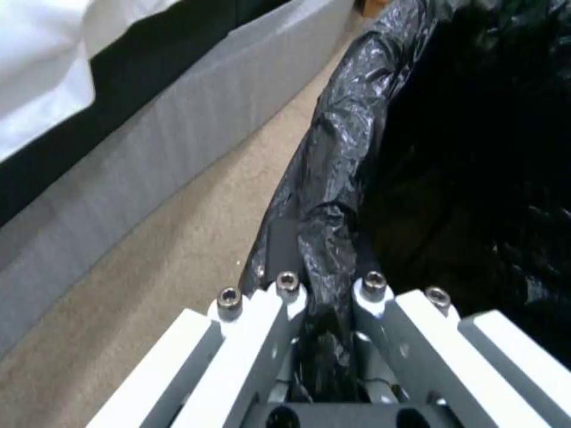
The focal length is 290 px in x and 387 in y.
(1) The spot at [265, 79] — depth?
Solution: 61.8 cm
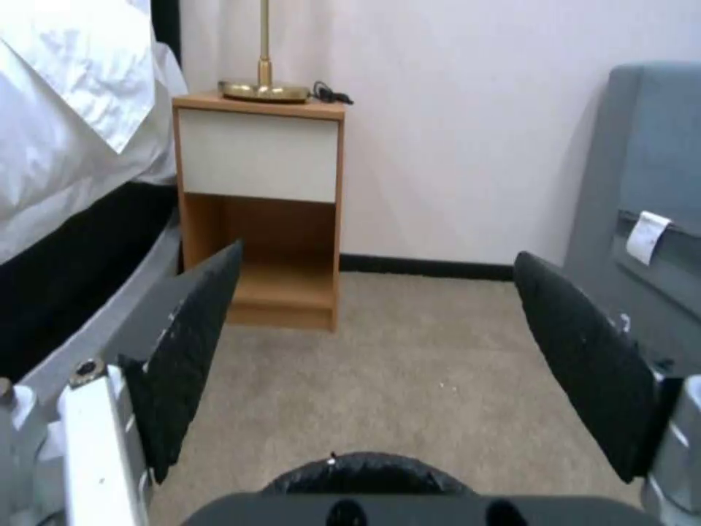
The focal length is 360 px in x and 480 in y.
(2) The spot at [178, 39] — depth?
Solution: 105.9 cm
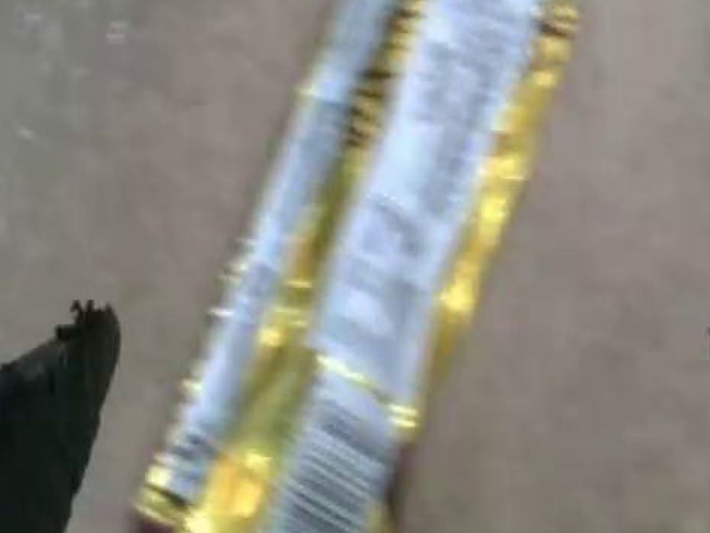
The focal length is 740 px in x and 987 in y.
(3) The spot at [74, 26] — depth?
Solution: 22.9 cm
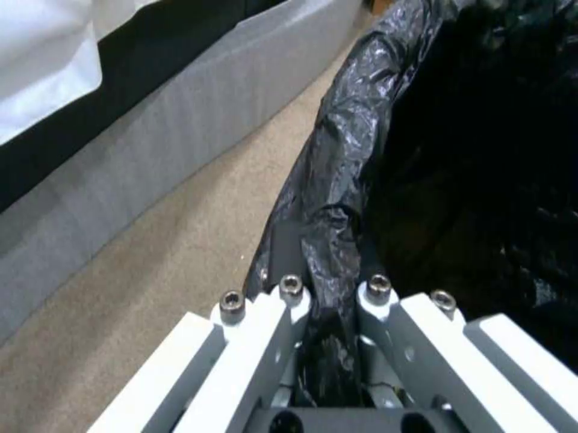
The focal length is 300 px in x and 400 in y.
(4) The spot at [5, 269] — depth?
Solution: 34.7 cm
